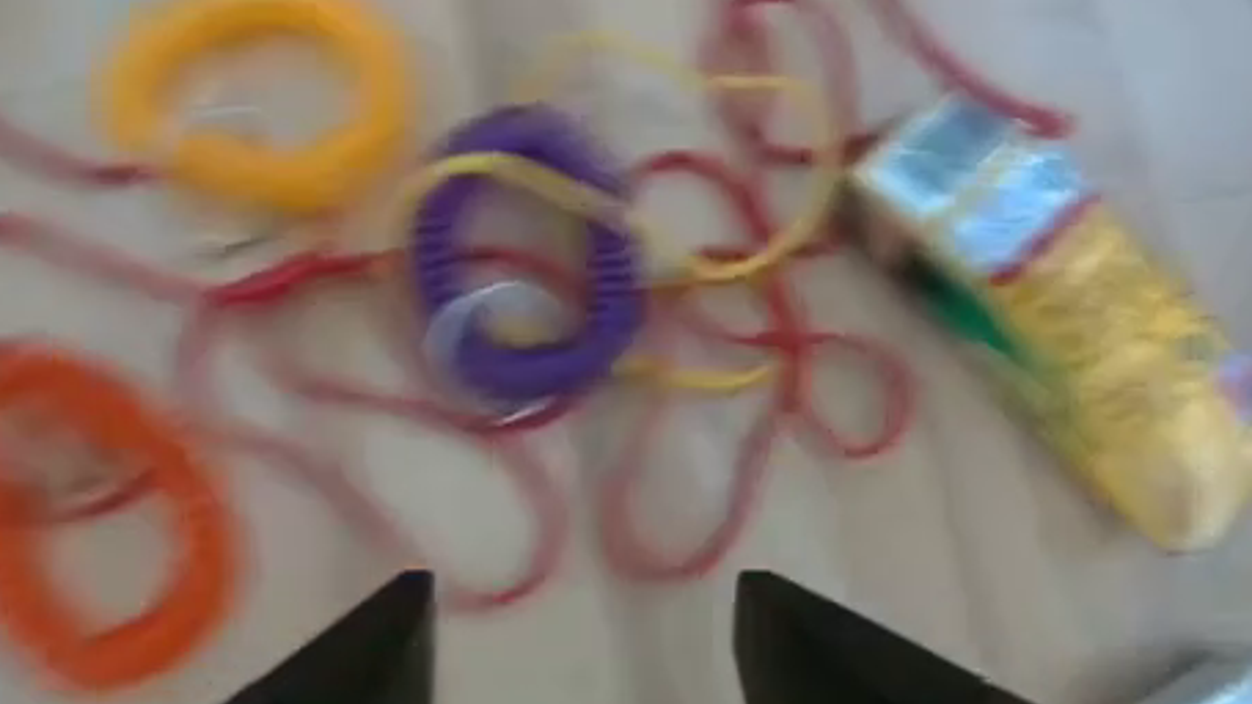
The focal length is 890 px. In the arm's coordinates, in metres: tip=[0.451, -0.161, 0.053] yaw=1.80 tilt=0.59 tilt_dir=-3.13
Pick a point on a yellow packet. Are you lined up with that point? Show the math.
Yellow packet: pixel (1157, 405)
Spot straight below the gripper: (514, 619)
Error right in the image ≈ 0.114 m
Error up in the image ≈ 0.037 m
Image right, in the arm's axes = (cos(yaw), sin(yaw)) = (cos(1.80), sin(1.80)) = (-0.227, 0.974)
Image up, in the arm's axes = (-sin(yaw), cos(yaw)) = (-0.974, -0.227)
Move = error right · image right + error up · image up = 0.114 · (-0.227, 0.974) + 0.037 · (-0.974, -0.227) = (-0.062, 0.103) m
Goal = tip + move = (0.451, -0.161) + (-0.062, 0.103) = (0.389, -0.058) m
Distance to move = √((-0.062)² + 0.103²) = 0.120 m
Lined up (within 0.02 m)? 0.120 ≥ 0.02, so no
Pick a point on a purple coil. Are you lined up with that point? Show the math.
Purple coil: pixel (551, 369)
Spot straight below the gripper: (514, 619)
Error right in the image ≈ 0.005 m
Error up in the image ≈ 0.045 m
Image right, in the arm's axes = (cos(yaw), sin(yaw)) = (cos(1.80), sin(1.80)) = (-0.227, 0.974)
Image up, in the arm's axes = (-sin(yaw), cos(yaw)) = (-0.974, -0.227)
Move = error right · image right + error up · image up = 0.005 · (-0.227, 0.974) + 0.045 · (-0.974, -0.227) = (-0.045, -0.005) m
Goal = tip + move = (0.451, -0.161) + (-0.045, -0.005) = (0.406, -0.166) m
Distance to move = √((-0.045)² + (-0.005)²) = 0.045 m
Lined up (within 0.02 m)? 0.045 ≥ 0.02, so no
